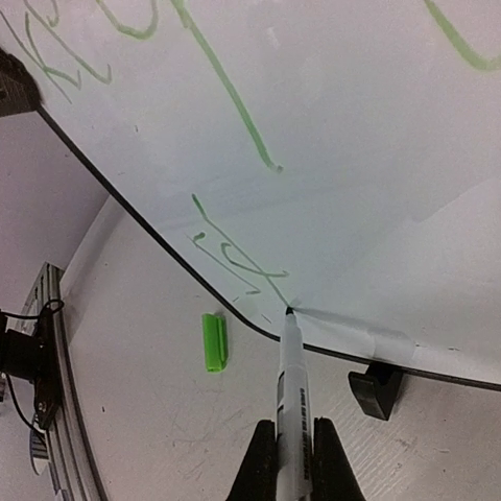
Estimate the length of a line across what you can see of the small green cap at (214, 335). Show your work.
Real size ≈ 4.0 cm
Edges: (213, 314), (217, 371)
Apparent size = √((217 - 213)² + (371 - 314)²) = 57 px
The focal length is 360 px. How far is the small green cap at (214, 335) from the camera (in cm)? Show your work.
Distance = focal length × real size / apparent size = 360 × 4.0 / 57 = 25.3 cm
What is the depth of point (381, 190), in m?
0.069
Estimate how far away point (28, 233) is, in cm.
48.8
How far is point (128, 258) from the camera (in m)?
0.383
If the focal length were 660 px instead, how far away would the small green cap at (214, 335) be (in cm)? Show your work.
Distance = focal length × real size / apparent size = 660 × 4.0 / 57 = 46.3 cm
